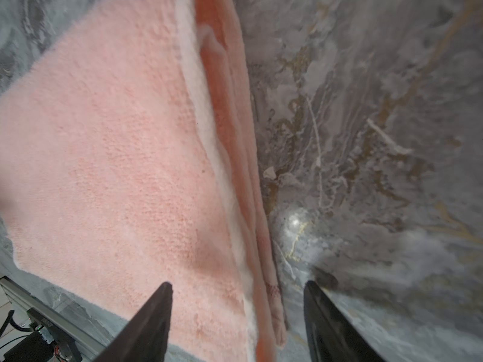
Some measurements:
In this picture, the towel near [111, 154] is left of the gripper or right?
a. right
b. left
=> b. left
How much do I need to move up or down, in my own frame, to center the gripper on the towel near [111, 154]?
a. 50 millimetres up
b. 50 millimetres down
=> a. 50 millimetres up
How deep is the towel near [111, 154] relative to the fingertips, in the gripper's pointing direction?
a. 20 millimetres
b. 41 millimetres
=> b. 41 millimetres
